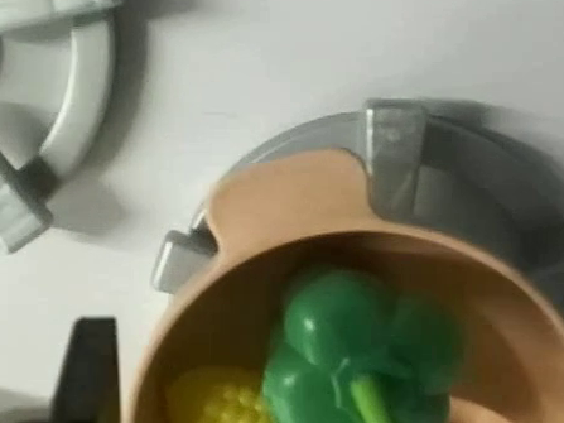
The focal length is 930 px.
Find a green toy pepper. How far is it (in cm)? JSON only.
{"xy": [364, 365], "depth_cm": 21.1}
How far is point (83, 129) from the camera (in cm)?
28.4
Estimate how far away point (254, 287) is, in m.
0.249
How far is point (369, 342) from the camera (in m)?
0.211
